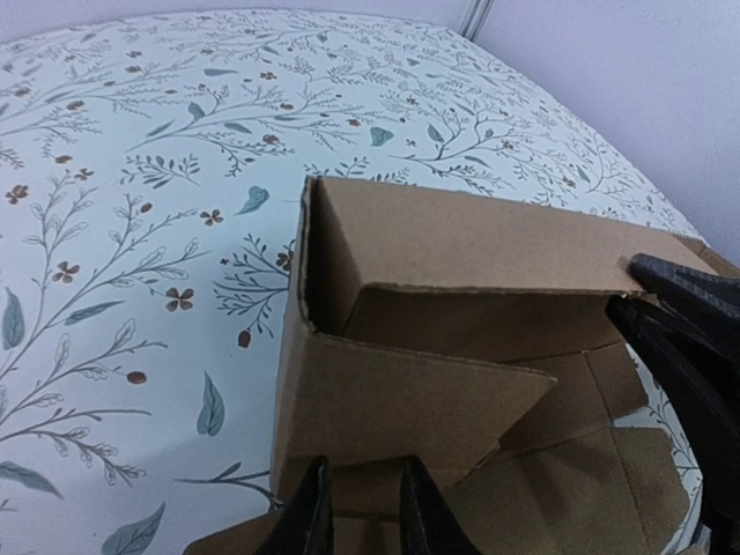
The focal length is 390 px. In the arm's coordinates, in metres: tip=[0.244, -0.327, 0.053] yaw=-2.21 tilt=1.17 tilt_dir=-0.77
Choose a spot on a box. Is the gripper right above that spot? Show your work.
Box: at (443, 306)
Where the gripper would land: (367, 475)
Error right in the image ≈ 0.030 m
Error up in the image ≈ 0.062 m
Image right, in the arm's axes = (cos(yaw), sin(yaw)) = (cos(-2.21), sin(-2.21)) = (-0.597, -0.803)
Image up, in the arm's axes = (-sin(yaw), cos(yaw)) = (0.803, -0.597)
Move = error right × image right + error up × image up = 0.030 × (-0.597, -0.803) + 0.062 × (0.803, -0.597) = (0.032, -0.061) m
New position = tip + move = (0.244, -0.327) + (0.032, -0.061) = (0.276, -0.388) m
Length of the move = √(0.032² + (-0.061)²) = 0.069 m
Lined up (within 0.02 m)? 0.069 ≥ 0.02, so no
